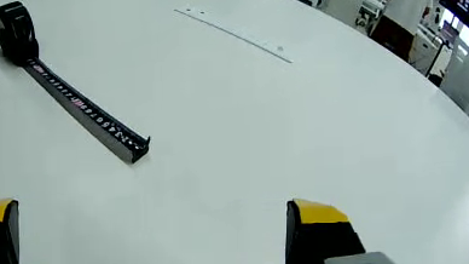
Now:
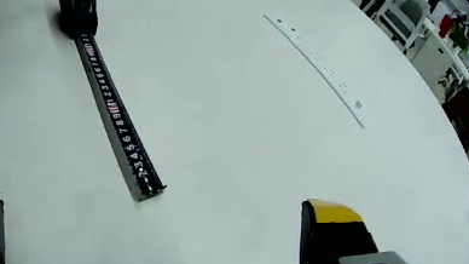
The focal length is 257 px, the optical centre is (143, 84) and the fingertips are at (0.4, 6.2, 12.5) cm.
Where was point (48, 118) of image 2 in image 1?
[24, 129]
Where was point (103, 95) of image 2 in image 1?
[65, 96]
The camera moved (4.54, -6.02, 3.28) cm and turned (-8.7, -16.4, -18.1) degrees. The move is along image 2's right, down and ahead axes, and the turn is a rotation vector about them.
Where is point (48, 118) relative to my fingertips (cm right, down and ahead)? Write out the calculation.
In image 1: (24, 129)
Lens distortion: too large to triangulate
Depth by eye: about 26.6 cm
Right of the camera: about -10.4 cm
Down from the camera: about 3.7 cm
Offset = (right, down, depth) - fingertips = (-10.4, 3.7, 26.6) - (0.4, 6.2, 12.5) = (-10.8, -2.5, 14.1) cm
Between the fingers? no
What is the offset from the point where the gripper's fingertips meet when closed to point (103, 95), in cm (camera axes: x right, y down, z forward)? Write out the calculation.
In image 1: (65, 96)
Lens distortion: small
Without the rotation = (65, 96) rotated by (8.7, 16.4, 18.1) degrees = (146, 45)
Disparity in y = 45 - 95 = -50 px
Pixels from centre = 45 - 84 = -39 px
Depth = (focal length * move down - pixels from centre * move ahead) / disparity = (257 * (-6.02) - (-39) * 3.28) / (-50) = (-1547.14 - (-127.92)) / (-50) = -1419.22 / (-50) = 28.4 cm
Right of the camera = (x - centre x) * depth / focal length = (103 - 143) * 28.4 / 257 = -4.4 cm
Down from the camera = (y - centre y) * depth / focal length = (95 - 84) * 28.4 / 257 = 1.2 cm
Offset = (right, down, depth) - fingertips = (-4.4, 1.2, 28.4) - (0.4, 6.2, 12.5) = (-4.8, -5.0, 15.9) cm
Between the fingers? no
